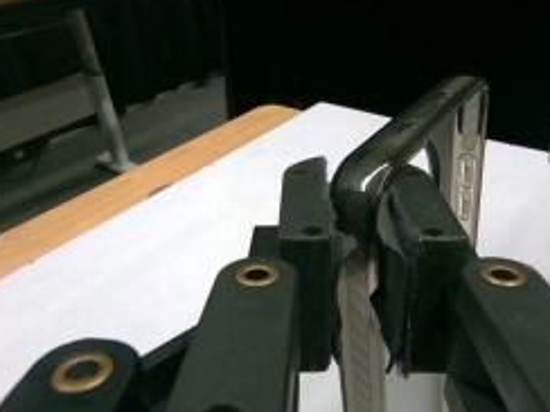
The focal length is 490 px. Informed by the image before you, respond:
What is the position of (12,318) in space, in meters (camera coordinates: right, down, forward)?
(-0.184, 0.080, 0.358)

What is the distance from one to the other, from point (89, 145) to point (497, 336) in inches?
90.85

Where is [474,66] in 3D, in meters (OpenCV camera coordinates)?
(0.472, -0.330, 1.126)

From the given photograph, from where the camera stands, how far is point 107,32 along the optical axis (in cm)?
220.5

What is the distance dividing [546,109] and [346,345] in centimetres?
112.7

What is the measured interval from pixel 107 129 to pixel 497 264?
1.89 metres

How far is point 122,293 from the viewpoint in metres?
0.37

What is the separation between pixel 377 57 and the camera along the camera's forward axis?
1.35 metres

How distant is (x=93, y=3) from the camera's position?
1156mm

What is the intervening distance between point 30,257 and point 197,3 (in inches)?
89.21

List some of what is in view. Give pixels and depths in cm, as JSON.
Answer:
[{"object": "case", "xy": [413, 138], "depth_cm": 10.6}]

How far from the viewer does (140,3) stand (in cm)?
226.7

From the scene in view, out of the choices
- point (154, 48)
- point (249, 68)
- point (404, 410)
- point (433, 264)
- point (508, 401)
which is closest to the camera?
point (508, 401)

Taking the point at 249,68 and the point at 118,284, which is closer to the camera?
the point at 118,284

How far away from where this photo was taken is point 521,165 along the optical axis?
0.47m

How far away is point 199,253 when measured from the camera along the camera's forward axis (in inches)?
15.91

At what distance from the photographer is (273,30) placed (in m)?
1.49

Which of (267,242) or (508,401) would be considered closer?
(508,401)
